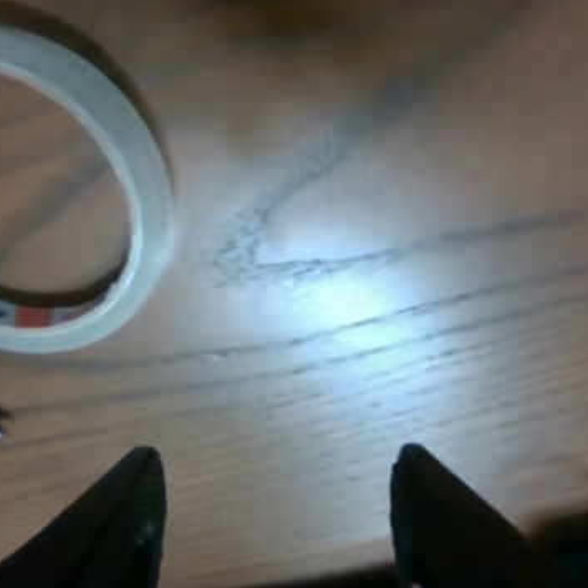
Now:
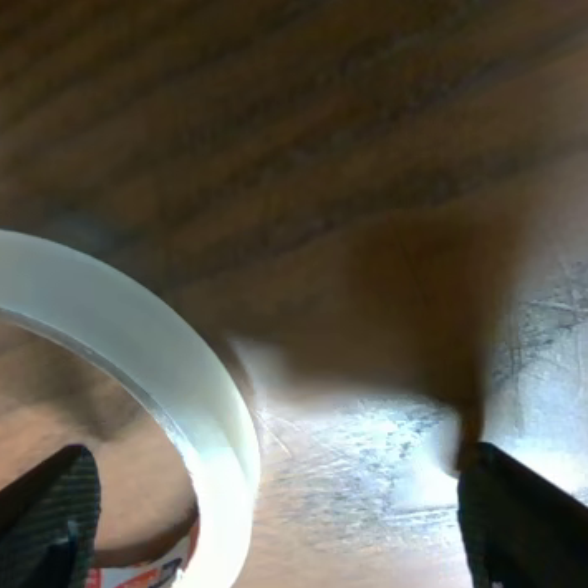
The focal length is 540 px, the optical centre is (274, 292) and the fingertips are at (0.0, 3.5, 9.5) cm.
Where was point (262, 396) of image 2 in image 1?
[180, 176]
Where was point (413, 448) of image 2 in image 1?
[269, 215]
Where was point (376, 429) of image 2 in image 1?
[247, 200]
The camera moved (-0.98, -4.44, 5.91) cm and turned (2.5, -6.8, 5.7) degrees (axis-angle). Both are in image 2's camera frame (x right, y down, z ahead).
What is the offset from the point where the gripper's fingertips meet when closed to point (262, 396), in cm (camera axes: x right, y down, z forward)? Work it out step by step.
Same point in image 1: (180, 176)
Lens distortion: small
With the camera's turn undone = (180, 176) rotated by (-2.5, 6.8, -5.7) degrees = (236, 208)
Shift in y = 208 - 396 = -188 px
Pixels from centre = 208 - 292 = -84 px
Depth = (focal length · move down - pixels from centre · move ahead) / shift = (540 · (-4.44) - (-84) · 5.91) / (-188) = (-2397.6 - (-496.44)) / (-188) = -1901.16 / (-188) = 10.1 cm
Right of the camera = (x - centre x) · depth / focal length = (262 - 274) · 10.1 / 540 = -0.2 cm
Down from the camera = (y - centre y) · depth / focal length = (396 - 292) · 10.1 / 540 = 1.9 cm
From the fingertips = (right, down, depth) - fingertips = (-0.2, 1.9, 10.1) - (0.0, 3.5, 9.5) = (-0.2, -1.6, 0.6) cm
Would the fingertips close on that exact spot? maybe
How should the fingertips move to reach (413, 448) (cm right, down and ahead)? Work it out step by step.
Same point in image 1: (269, 215)
Lens distortion: small
With the camera's turn undone = (269, 215) rotated by (-2.5, 6.8, -5.7) degrees = (327, 236)
Shift in y = 236 - 448 = -212 px
Pixels from centre = 236 - 292 = -56 px
Depth = (focal length · move down - pixels from centre · move ahead) / shift = (540 · (-4.44) - (-56) · 5.91) / (-212) = (-2397.6 - (-330.96)) / (-212) = -2066.64 / (-212) = 9.7 cm
Right of the camera = (x - centre x) · depth / focal length = (413 - 274) · 9.7 / 540 = 2.5 cm
Down from the camera = (y - centre y) · depth / focal length = (448 - 292) · 9.7 / 540 = 2.8 cm
From the fingertips = (right, down, depth) - fingertips = (2.5, 2.8, 9.7) - (0.0, 3.5, 9.5) = (2.5, -0.7, 0.2) cm
Would the fingertips close on that exact spot? maybe
